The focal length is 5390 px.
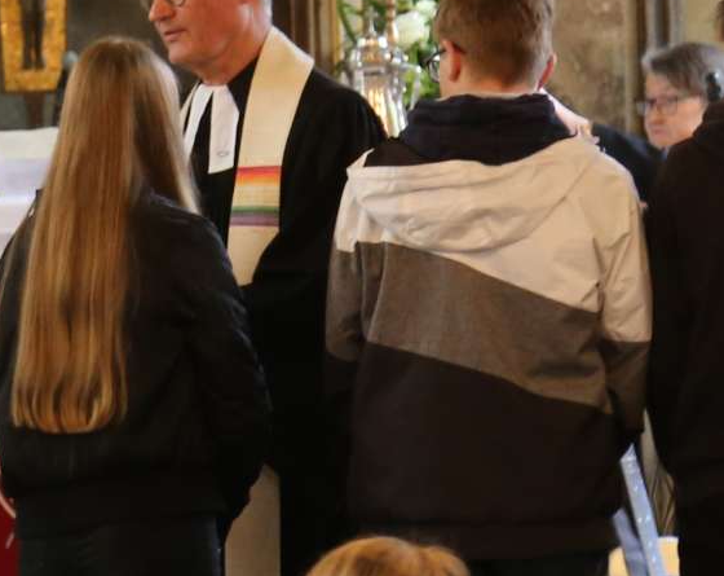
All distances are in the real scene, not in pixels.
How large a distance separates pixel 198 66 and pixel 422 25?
11.4 feet

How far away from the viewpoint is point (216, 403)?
24.3 feet

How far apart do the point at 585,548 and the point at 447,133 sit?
1.91 feet

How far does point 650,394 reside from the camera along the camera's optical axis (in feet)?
23.9

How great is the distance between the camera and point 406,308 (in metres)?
7.24

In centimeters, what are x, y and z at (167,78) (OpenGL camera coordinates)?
(-27, 29, -751)

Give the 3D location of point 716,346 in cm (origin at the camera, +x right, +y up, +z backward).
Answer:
(47, -8, -714)

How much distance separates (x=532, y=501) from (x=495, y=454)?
8 centimetres

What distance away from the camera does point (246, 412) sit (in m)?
7.40

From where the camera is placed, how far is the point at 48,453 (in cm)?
738

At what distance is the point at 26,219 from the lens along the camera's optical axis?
7572 millimetres

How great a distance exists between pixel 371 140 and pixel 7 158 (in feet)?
13.0

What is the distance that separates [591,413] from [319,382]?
2.80ft

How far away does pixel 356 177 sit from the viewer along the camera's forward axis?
736 cm

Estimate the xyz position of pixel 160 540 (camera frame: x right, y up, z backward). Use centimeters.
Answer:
(-27, -34, -737)

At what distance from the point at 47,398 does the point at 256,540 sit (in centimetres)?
102

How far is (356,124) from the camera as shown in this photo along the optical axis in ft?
26.4

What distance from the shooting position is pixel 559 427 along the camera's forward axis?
7.15m
